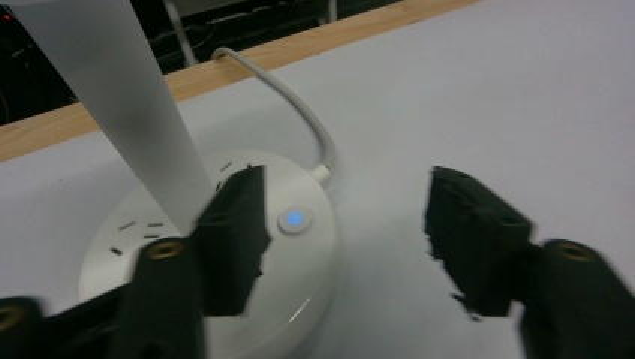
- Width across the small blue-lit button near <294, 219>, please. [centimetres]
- 1.5 cm
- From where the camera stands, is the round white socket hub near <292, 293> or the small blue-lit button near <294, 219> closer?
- The round white socket hub
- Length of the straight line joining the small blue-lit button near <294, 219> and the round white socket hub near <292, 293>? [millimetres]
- 34 mm
